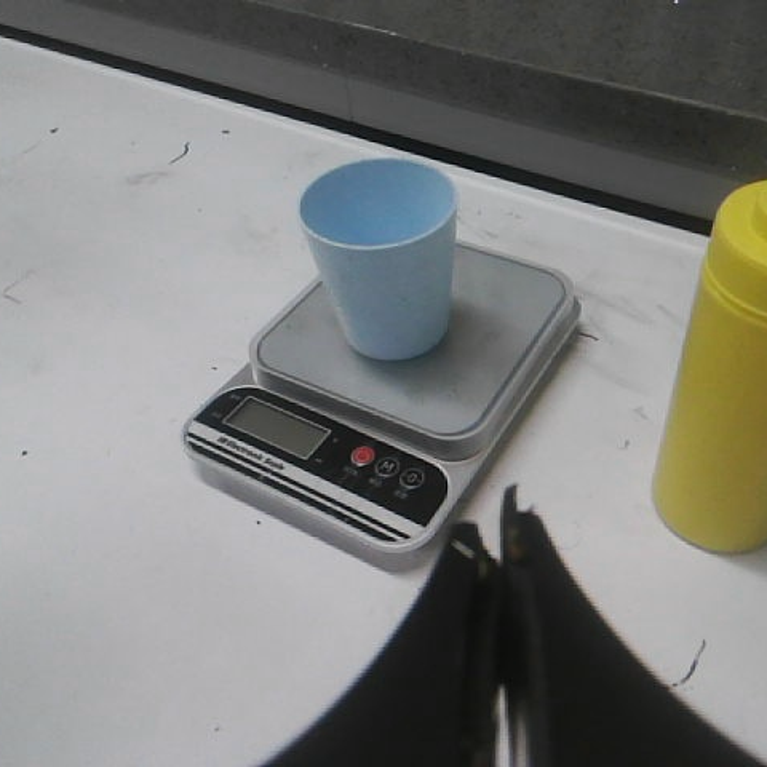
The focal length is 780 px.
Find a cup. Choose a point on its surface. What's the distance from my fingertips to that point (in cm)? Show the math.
Where the fingertips would meet: pixel (503, 581), depth ≈ 11.7 cm
Cup: pixel (379, 216), depth ≈ 39.7 cm
Ahead = object depth - fingertip depth = 39.7 - 11.7 = 28.0 cm
Right of the fingertips ≈ -5.5 cm
Down from the fingertips ≈ -10.7 cm
Distance = √(ahead² + right² + down²) = √(28.0² + (-5.5)² + (-10.7)²) = 30.5 cm
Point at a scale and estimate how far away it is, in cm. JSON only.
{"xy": [350, 446], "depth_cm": 38.9}
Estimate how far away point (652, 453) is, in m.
0.414
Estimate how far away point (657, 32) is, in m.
0.568
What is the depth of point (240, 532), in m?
0.382
